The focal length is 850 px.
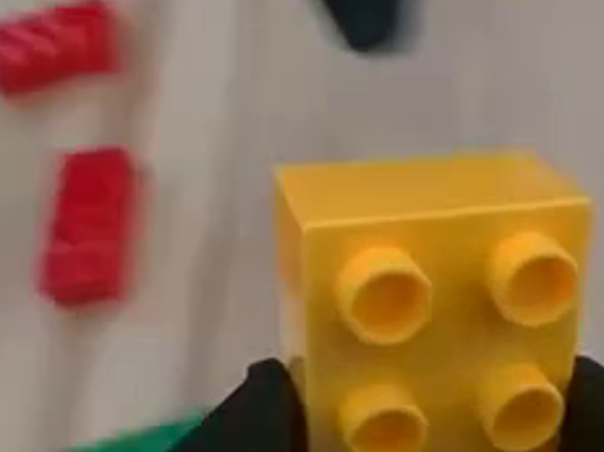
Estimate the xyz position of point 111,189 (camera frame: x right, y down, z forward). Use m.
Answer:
(-0.075, -0.014, 0.337)

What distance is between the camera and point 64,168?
35.0cm

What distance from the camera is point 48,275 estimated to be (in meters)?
0.323

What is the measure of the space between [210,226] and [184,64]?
0.093m

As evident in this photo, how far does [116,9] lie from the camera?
0.406 m

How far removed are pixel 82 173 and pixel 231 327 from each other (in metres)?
0.092

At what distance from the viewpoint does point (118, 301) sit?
33.3 centimetres

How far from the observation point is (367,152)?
340mm

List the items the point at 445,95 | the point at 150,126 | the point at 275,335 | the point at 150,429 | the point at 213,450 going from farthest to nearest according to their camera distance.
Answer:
1. the point at 150,126
2. the point at 445,95
3. the point at 275,335
4. the point at 150,429
5. the point at 213,450

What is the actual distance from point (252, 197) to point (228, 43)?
90 millimetres

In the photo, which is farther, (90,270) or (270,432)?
(90,270)

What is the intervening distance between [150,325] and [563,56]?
0.644 feet

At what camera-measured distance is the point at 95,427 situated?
1.006 ft

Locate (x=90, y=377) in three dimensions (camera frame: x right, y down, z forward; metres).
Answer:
(-0.080, 0.057, 0.318)

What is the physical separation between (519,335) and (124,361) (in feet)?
0.821

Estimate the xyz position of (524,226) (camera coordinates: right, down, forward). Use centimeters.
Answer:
(2.2, 0.0, 8.4)

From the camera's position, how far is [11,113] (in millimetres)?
405

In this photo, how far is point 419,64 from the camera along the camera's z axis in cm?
35.8

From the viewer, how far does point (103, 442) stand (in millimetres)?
280

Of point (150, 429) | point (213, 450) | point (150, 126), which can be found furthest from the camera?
point (150, 126)

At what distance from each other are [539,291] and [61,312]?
280 millimetres

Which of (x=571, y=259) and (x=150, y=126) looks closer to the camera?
(x=571, y=259)

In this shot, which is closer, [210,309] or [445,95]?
[210,309]
